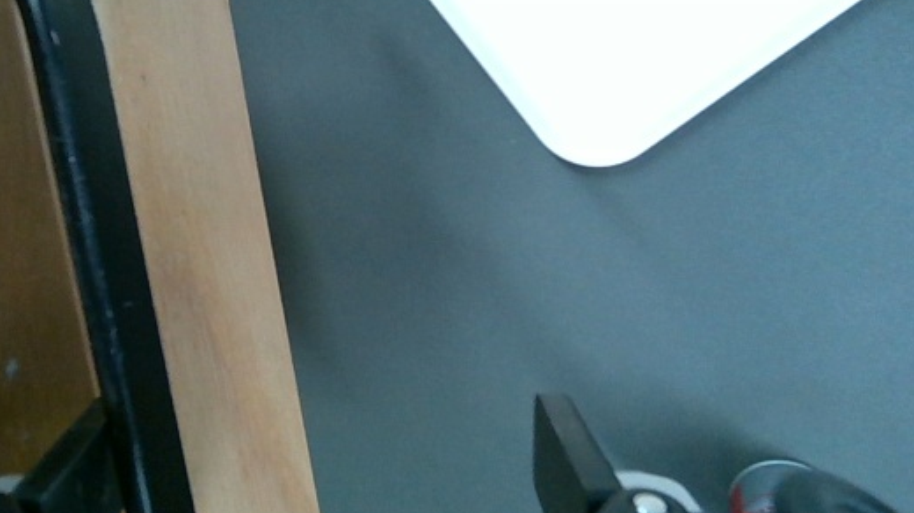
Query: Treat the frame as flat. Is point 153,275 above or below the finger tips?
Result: above
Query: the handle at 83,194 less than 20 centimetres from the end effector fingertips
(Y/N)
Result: Y
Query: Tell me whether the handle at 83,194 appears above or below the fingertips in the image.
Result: above
